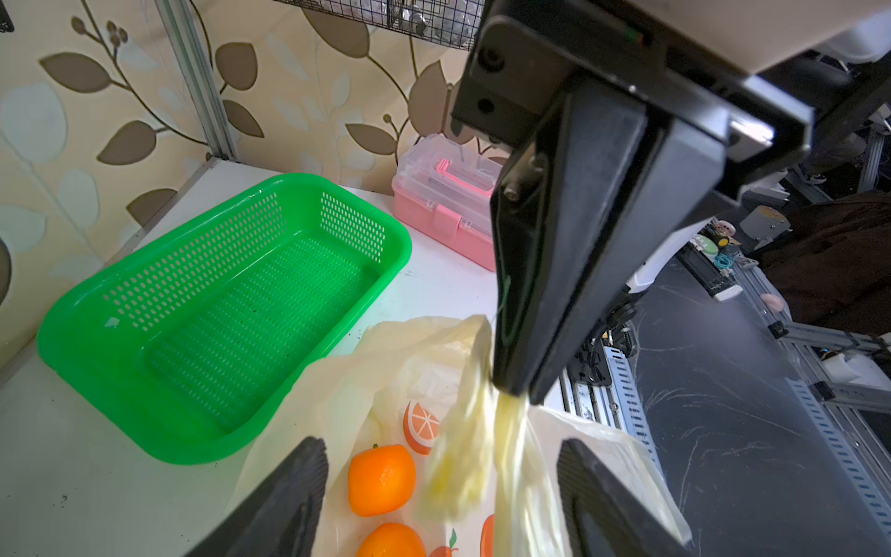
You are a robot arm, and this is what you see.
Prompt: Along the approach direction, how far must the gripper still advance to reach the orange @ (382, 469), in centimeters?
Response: 14.7 centimeters

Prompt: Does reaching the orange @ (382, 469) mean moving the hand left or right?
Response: left

